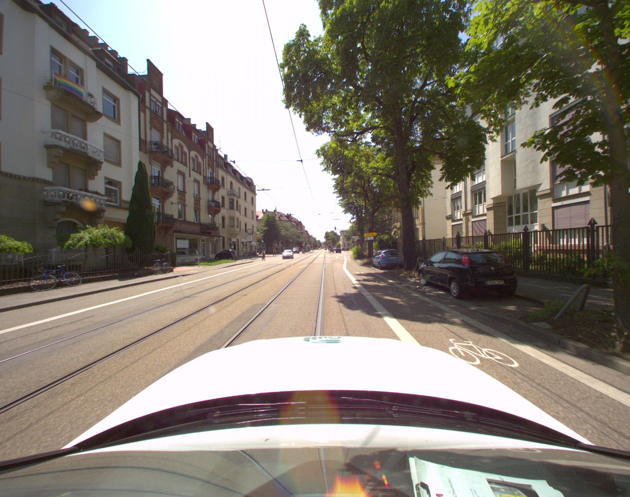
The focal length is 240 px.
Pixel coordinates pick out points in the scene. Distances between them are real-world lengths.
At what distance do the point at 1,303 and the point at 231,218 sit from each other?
3644 centimetres

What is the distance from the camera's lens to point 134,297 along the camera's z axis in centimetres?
788

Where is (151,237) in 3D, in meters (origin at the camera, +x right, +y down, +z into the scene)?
(-11.20, -0.60, 15.74)

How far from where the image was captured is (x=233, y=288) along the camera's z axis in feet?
29.8

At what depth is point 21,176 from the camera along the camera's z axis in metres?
13.4

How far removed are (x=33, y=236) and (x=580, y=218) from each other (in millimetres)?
31850

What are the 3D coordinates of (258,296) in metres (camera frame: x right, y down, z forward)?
(-1.95, 1.54, 7.50)

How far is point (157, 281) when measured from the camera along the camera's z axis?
12.4 meters

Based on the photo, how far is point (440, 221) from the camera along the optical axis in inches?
1404

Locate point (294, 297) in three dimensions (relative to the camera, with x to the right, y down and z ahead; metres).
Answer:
(-0.77, 1.53, 7.28)

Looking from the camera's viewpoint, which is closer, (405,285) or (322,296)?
(322,296)

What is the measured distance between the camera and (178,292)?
8.44 meters

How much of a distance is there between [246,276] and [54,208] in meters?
12.8

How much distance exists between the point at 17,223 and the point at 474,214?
33.9 meters

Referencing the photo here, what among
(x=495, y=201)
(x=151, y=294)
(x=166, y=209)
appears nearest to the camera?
(x=151, y=294)

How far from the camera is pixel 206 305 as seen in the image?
6.39m

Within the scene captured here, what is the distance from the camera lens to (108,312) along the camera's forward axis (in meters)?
5.93

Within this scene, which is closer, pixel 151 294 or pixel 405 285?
pixel 151 294

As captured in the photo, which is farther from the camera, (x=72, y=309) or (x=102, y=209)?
(x=102, y=209)

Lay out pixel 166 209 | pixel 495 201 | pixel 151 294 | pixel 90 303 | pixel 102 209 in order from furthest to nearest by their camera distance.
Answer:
pixel 166 209 → pixel 495 201 → pixel 102 209 → pixel 151 294 → pixel 90 303

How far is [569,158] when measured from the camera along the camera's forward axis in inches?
159

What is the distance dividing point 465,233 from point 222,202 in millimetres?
36312

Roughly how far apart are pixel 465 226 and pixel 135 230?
28768 millimetres
